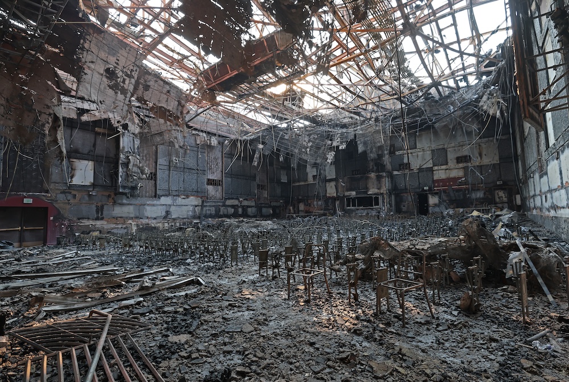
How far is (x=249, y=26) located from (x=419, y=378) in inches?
212

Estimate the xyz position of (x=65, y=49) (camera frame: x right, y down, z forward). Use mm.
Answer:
(-4636, -2990, 5832)

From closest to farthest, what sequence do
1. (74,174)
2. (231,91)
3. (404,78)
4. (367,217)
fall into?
(231,91), (404,78), (74,174), (367,217)

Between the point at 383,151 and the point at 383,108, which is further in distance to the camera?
the point at 383,151

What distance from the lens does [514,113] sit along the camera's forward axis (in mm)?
17781

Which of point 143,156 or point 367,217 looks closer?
point 143,156

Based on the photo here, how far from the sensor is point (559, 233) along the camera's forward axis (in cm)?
885

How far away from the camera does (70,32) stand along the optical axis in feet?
18.5

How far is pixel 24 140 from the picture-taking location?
681 centimetres

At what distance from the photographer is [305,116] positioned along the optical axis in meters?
21.6

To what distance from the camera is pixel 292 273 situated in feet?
17.8

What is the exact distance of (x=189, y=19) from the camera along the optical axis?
442 centimetres

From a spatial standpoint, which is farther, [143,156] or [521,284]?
[143,156]

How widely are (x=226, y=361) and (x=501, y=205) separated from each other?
24049 mm

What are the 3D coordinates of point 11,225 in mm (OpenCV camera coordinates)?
(-15187, 1900, 15320)

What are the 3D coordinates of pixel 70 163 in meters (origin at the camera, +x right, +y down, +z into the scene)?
(-13.49, -1.76, 17.38)

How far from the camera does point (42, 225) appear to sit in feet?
53.9

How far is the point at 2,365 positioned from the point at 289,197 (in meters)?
29.8

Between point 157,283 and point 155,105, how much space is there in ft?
15.0

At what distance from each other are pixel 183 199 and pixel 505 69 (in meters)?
22.7

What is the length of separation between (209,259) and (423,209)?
2132 centimetres

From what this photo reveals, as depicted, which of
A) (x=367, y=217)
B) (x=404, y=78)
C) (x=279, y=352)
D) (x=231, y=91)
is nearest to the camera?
(x=279, y=352)

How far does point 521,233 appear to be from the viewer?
9586mm
